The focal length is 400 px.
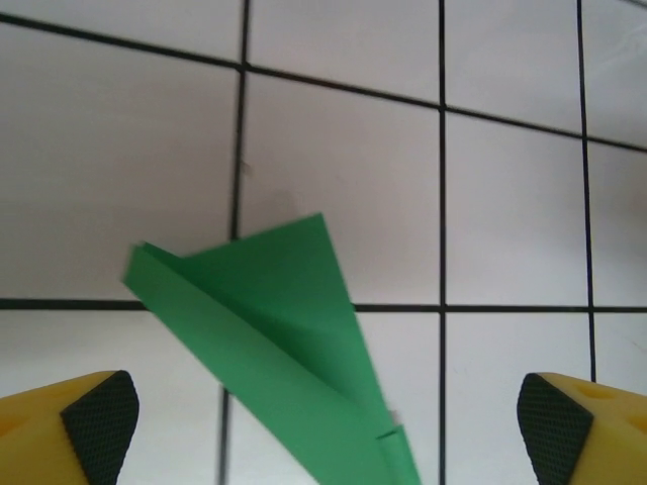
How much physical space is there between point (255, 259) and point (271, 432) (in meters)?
0.07

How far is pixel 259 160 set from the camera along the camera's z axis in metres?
0.17

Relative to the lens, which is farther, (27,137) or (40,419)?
(27,137)

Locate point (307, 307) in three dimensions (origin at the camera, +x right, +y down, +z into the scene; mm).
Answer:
(-6, 25, 162)

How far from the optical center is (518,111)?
0.715 ft

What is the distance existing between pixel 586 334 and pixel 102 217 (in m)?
0.25

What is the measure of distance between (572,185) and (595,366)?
0.10 m

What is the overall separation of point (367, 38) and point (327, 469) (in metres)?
0.19

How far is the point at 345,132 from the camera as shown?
182mm

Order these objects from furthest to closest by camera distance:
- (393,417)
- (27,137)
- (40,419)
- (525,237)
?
(525,237), (393,417), (27,137), (40,419)

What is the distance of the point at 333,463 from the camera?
163 millimetres

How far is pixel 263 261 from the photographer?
0.515ft

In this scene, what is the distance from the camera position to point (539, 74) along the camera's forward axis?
0.741 ft

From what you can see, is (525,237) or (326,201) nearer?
(326,201)

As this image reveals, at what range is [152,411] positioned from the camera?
146 millimetres

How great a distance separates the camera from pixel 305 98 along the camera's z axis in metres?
0.18

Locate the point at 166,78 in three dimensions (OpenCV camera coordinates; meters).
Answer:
(-0.062, -0.066, 0.157)

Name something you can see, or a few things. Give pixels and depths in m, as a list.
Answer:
- paper plane [288, 334]: 0.158 m
